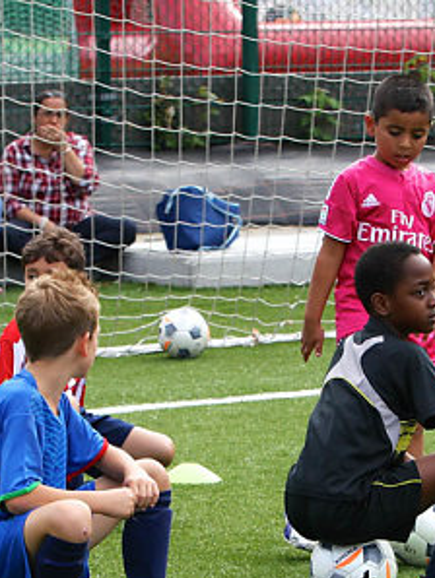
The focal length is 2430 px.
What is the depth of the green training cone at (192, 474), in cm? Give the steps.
Edge pixels: (170, 477), (220, 477)
Real size ≈ 19.5 cm
Size in pixels = 220 - 170 = 50 px
Depth = focal length × real size / size in pixels = 2430 × 19.5 / 50 = 947.7 cm
